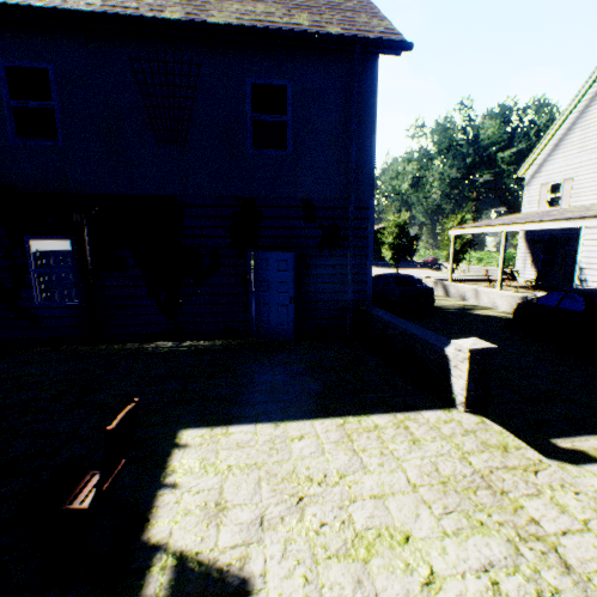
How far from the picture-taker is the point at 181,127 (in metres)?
9.08

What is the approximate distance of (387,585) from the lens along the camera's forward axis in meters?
2.52

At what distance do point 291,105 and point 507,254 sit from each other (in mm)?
70270

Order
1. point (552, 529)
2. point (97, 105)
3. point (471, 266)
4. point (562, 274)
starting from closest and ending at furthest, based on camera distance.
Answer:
1. point (552, 529)
2. point (97, 105)
3. point (562, 274)
4. point (471, 266)

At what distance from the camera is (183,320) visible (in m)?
9.61

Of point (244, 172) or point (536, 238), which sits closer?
point (244, 172)

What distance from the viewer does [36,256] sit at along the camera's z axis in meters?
13.0

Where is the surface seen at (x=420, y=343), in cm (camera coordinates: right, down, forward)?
(220, 83, 674)

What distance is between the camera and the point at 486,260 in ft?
241

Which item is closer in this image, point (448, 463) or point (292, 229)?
point (448, 463)

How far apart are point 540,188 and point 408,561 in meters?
26.6

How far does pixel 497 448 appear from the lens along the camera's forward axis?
4.33 meters

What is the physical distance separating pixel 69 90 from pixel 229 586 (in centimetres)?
989

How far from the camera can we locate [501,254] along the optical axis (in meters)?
19.8

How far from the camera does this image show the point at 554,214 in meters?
18.5

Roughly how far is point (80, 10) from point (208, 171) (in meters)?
3.74

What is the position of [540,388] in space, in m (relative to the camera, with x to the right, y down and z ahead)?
(4.96, 1.85, 7.55)

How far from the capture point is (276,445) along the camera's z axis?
176 inches

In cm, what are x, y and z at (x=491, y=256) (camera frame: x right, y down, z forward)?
(3655, -772, 7211)

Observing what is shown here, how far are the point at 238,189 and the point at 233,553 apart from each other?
8046 millimetres

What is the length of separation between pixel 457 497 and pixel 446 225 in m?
39.5

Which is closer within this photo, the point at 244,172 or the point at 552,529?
the point at 552,529

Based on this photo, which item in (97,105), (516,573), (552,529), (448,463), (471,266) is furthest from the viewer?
(471,266)
